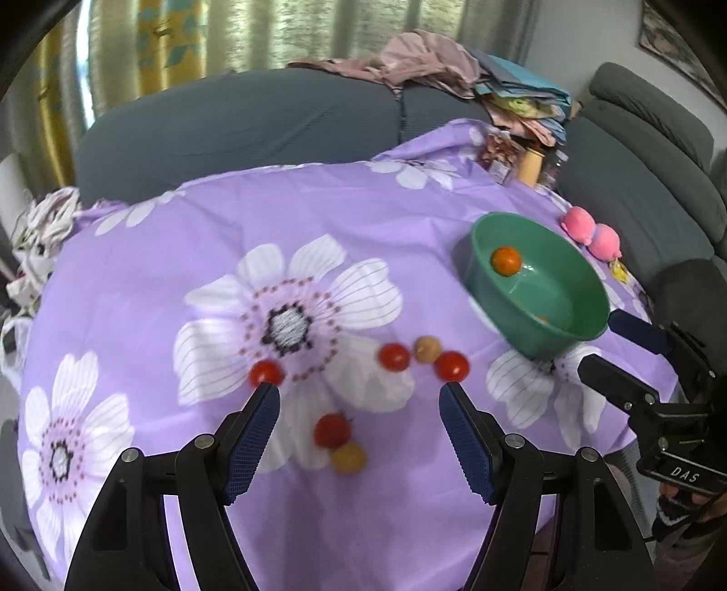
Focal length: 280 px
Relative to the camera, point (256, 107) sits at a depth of 41.5 cm.
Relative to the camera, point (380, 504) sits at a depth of 17.4 cm.
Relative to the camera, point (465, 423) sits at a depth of 8.5 cm.
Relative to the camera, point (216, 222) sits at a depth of 34.1 cm.
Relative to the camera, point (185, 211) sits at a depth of 35.2 cm.
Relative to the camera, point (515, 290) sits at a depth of 34.2 cm.
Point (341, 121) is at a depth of 49.3 cm.
